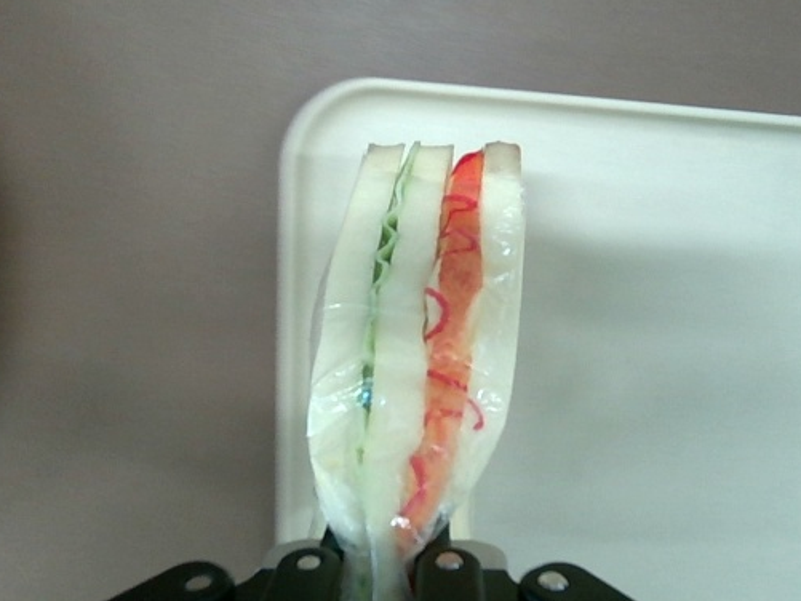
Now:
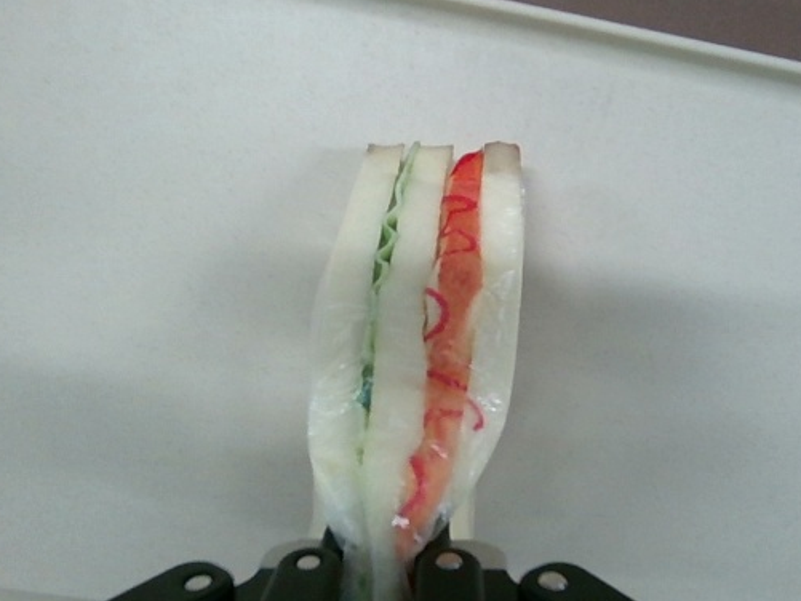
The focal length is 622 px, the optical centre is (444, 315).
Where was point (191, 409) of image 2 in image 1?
[527, 474]
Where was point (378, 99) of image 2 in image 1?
[702, 205]
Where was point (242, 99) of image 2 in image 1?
[582, 215]
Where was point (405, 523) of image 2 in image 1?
moved
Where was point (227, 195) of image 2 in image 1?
[567, 295]
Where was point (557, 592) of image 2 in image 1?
on the gripper
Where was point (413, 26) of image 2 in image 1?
[736, 140]
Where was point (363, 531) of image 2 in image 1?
moved
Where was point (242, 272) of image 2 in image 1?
[577, 358]
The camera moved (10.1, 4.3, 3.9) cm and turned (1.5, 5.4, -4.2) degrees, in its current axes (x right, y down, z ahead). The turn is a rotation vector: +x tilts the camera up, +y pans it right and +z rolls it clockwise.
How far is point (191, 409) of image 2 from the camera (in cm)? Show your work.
In image 1: (527, 474)
Lens distortion: small
Corrected for the turn = (527, 474) rotated by (-1.5, -5.4, 4.2) degrees = (456, 494)
Parallax in x = 456 - 191 = 265 px
Pixels from centre = 456 - 444 = 12 px
Depth = (focal length * move right - pixels from centre * move ahead) / parallax = (622 * 10.1 - 12 * 3.9) / 265 = (6282.2 - 46.8) / 265 = 6235.4 / 265 = 23.5 cm
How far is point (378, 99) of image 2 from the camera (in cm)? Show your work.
In image 1: (702, 205)
Lens distortion: small
Corrected for the turn = (702, 205) rotated by (-1.5, -5.4, 4.2) degrees = (641, 241)
Parallax in x = 641 - 378 = 263 px
Pixels from centre = 641 - 444 = 197 px
Depth = (focal length * move right - pixels from centre * move ahead) / parallax = (622 * 10.1 - 197 * 3.9) / 263 = (6282.2 - 768.3) / 263 = 5513.9 / 263 = 21.0 cm
